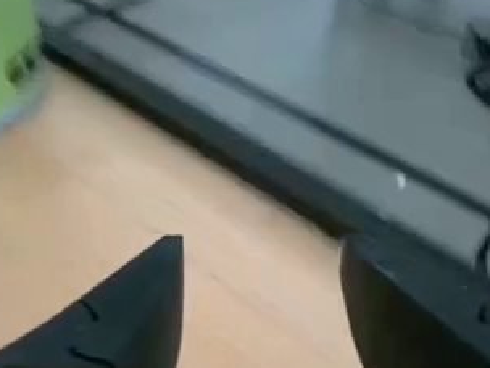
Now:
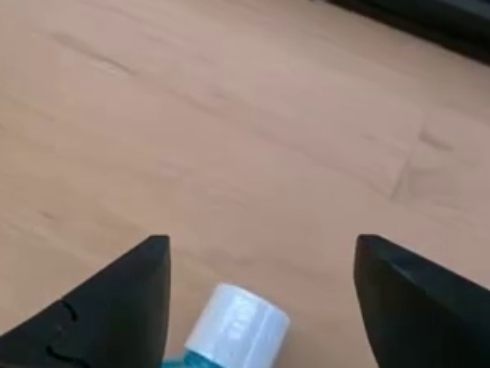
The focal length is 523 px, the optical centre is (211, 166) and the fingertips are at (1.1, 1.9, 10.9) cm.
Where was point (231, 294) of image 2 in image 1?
out of view
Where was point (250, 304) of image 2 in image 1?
out of view
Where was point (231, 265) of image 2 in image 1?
out of view
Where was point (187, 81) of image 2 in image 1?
[236, 279]
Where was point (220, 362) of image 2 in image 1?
out of view
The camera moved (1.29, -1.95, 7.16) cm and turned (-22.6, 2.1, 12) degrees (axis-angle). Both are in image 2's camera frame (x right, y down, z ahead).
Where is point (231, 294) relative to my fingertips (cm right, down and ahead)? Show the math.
Match in image 1: out of view, so can't triangulate
Estimated depth ≈ 13.9 cm
Right of the camera = (x - centre x) × depth / focal length = (231 - 211) × 13.9 / 523 = 0.5 cm
Down from the camera = (y - centre y) × depth / focal length = (294 - 166) × 13.9 / 523 = 3.4 cm
Offset = (right, down, depth) - fingertips = (0.5, 3.4, 13.9) - (1.1, 1.9, 10.9) = (-0.6, 1.5, 3.0) cm
Is that point where the fingertips would close? no
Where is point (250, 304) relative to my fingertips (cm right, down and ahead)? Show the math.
Match in image 1: out of view, so can't triangulate
Estimated depth ≈ 13.6 cm
Right of the camera = (x - centre x) × depth / focal length = (250 - 211) × 13.6 / 523 = 1.0 cm
Down from the camera = (y - centre y) × depth / focal length = (304 - 166) × 13.6 / 523 = 3.6 cm
Offset = (right, down, depth) - fingertips = (1.0, 3.6, 13.6) - (1.1, 1.9, 10.9) = (-0.1, 1.7, 2.7) cm
Is that point where the fingertips would close? no
